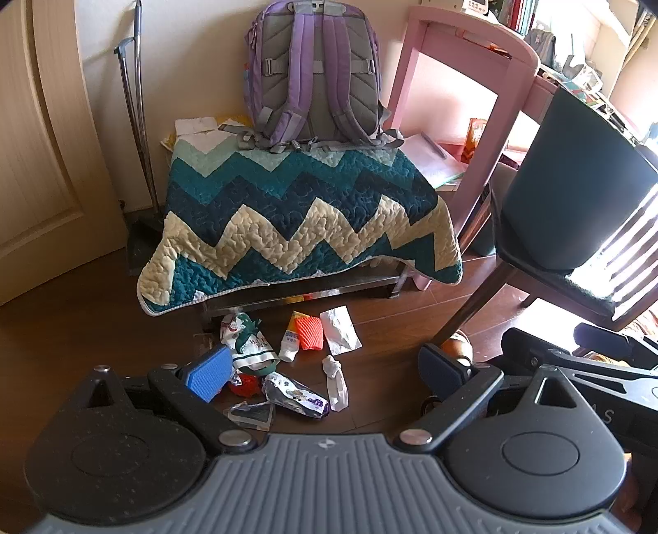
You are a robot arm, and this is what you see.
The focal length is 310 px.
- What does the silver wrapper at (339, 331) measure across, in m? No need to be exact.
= 0.09
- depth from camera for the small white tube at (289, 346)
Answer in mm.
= 766
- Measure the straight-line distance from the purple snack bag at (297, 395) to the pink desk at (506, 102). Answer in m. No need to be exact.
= 0.81
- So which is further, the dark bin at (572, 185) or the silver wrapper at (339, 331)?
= silver wrapper
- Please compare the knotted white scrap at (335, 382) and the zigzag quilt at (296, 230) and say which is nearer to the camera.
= zigzag quilt
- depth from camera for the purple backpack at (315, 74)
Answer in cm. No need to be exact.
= 65
